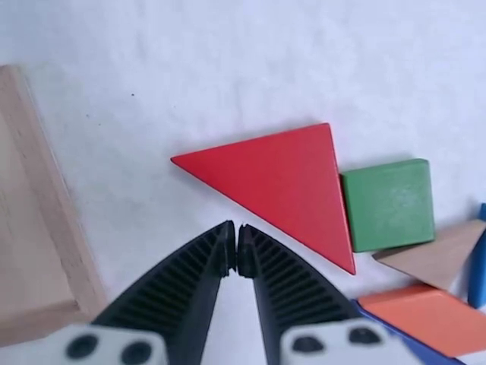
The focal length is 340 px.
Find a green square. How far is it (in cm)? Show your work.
Pixel: (388, 204)
Edge pixels: (347, 213), (432, 198)
Size in pixels = √((432 - 347)² + (213 - 198)²) = 86 px
True size ≈ 3.7 cm
Depth = focal length × true size / size in pixels = 340 × 3.7 / 86 = 14.6 cm
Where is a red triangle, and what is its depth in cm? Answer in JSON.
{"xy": [280, 179], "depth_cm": 15.5}
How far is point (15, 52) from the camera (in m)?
0.16
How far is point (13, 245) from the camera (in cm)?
17.2
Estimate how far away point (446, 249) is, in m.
0.16
